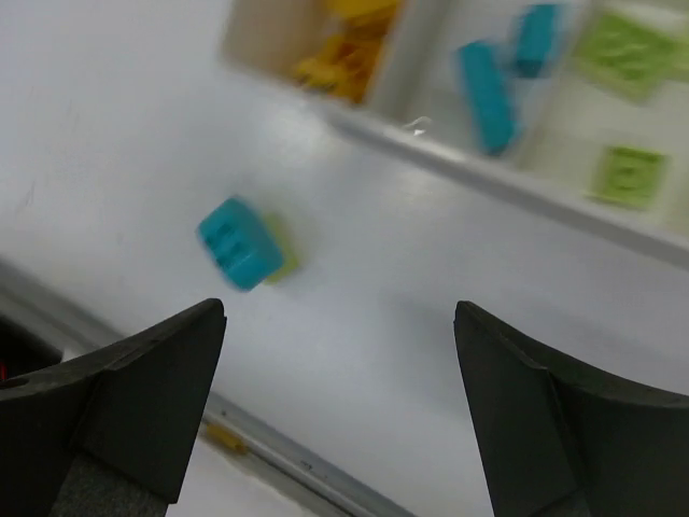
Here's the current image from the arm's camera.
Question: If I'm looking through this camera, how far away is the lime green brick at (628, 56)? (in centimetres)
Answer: 23.9

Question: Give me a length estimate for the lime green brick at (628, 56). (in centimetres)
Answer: 5.3

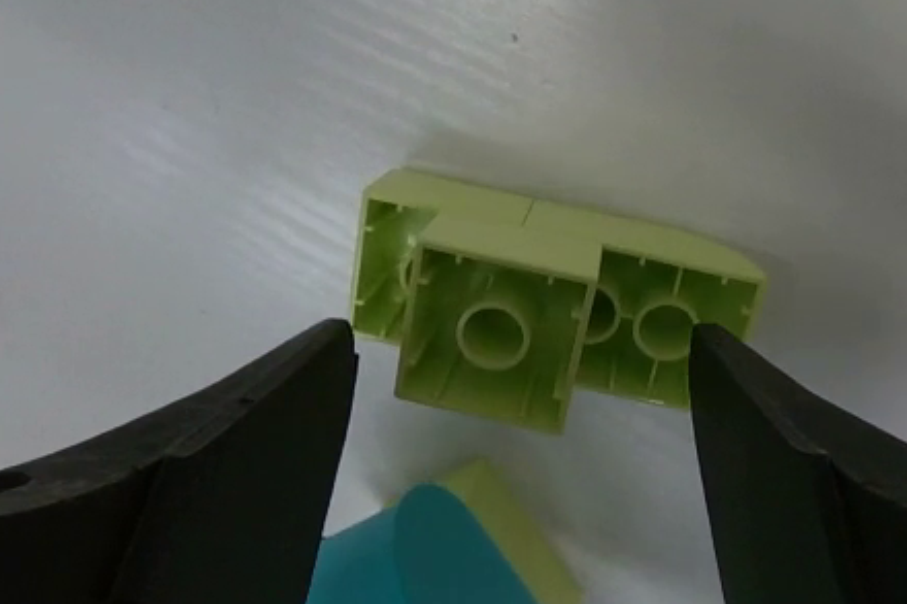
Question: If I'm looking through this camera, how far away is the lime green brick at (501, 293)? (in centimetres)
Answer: 14.1

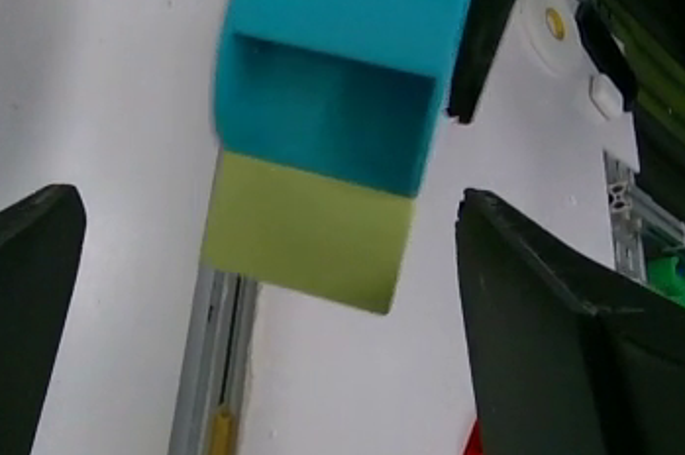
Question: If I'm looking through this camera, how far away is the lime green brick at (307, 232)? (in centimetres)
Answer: 11.7

